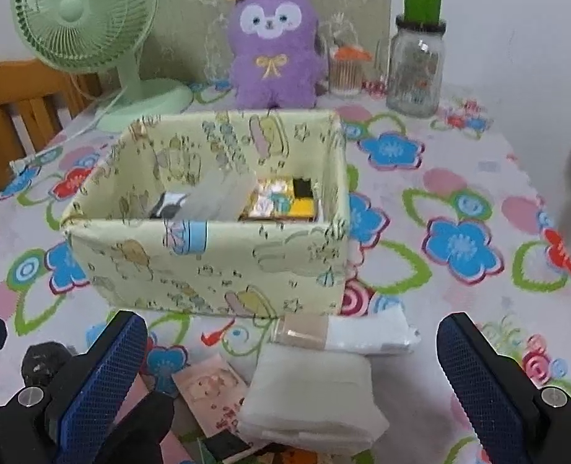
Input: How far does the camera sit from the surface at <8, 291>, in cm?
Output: 31.2 centimetres.
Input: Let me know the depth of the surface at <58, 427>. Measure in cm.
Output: 6.3 centimetres.
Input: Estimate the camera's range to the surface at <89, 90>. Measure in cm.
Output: 64.8 centimetres.
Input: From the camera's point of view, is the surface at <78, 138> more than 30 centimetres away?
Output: Yes.
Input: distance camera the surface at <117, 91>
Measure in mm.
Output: 598 millimetres.
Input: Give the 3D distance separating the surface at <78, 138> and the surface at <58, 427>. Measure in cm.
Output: 57.8 centimetres.
